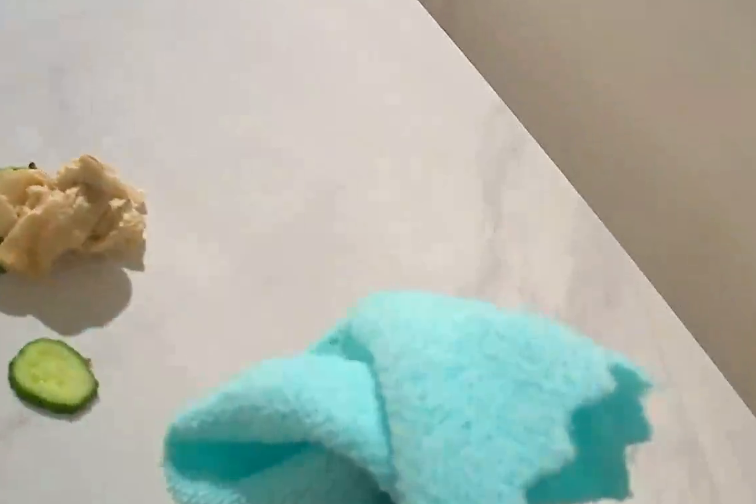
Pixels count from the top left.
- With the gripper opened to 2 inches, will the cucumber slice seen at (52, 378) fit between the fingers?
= Yes
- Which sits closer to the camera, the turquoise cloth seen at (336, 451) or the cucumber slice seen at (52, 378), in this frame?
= turquoise cloth
